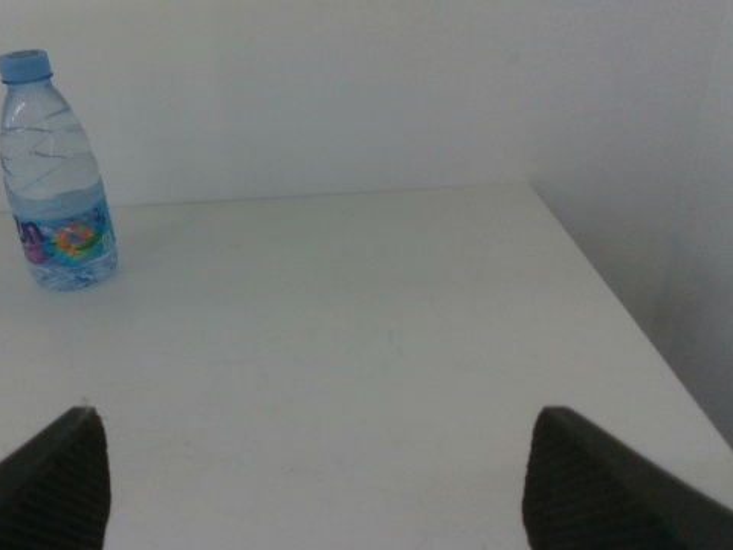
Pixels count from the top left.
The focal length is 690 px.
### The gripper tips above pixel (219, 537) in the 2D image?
Yes.

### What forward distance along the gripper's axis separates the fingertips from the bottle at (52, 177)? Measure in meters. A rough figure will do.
Estimated 0.37 meters.

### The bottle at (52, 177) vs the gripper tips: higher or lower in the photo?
In the photo, the bottle at (52, 177) appears higher than the gripper tips.

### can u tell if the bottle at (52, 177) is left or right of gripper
Left for the bottle at (52, 177).

